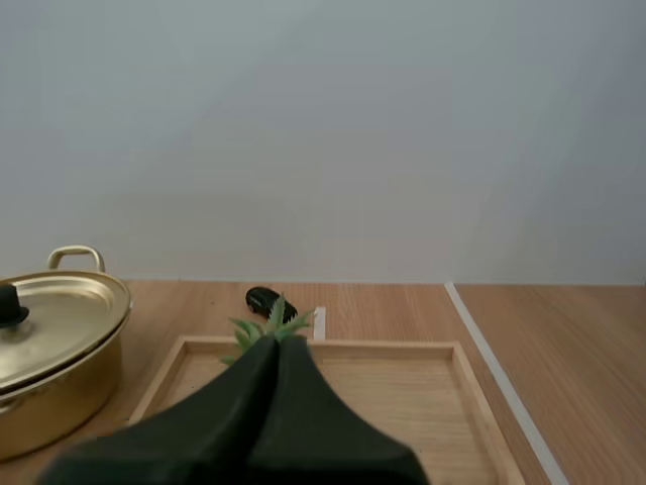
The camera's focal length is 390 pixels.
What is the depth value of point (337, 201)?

About 46.9cm

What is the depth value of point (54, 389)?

About 26.3cm

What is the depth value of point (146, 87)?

About 41.7cm

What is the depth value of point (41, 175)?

About 46.1cm

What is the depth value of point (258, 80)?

About 41.2cm

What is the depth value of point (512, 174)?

About 45.2cm

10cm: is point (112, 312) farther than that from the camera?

Yes

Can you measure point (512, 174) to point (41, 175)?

About 55.4cm

